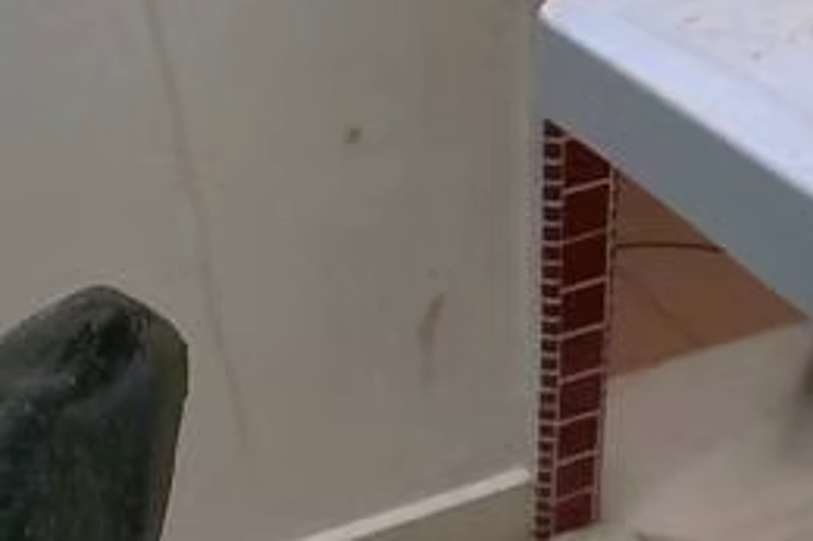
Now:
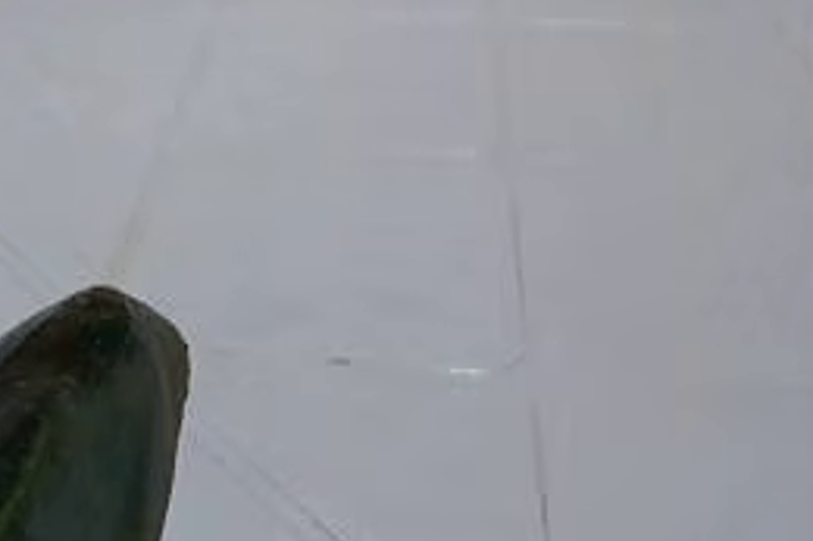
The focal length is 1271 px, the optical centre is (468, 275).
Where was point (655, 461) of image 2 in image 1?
out of view
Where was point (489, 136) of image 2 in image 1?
out of view
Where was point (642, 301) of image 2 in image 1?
out of view
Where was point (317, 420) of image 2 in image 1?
out of view
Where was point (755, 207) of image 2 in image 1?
out of view
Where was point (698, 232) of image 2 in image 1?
out of view
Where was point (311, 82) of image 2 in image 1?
out of view
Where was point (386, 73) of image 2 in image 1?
out of view
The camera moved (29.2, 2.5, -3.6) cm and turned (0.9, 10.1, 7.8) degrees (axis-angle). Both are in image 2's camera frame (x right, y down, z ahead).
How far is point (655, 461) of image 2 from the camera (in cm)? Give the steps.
In image 1: out of view, so can't triangulate
Depth by eye ≈ 27.7 cm
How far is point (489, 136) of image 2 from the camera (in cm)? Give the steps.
In image 1: out of view, so can't triangulate
Depth by eye ≈ 41.4 cm
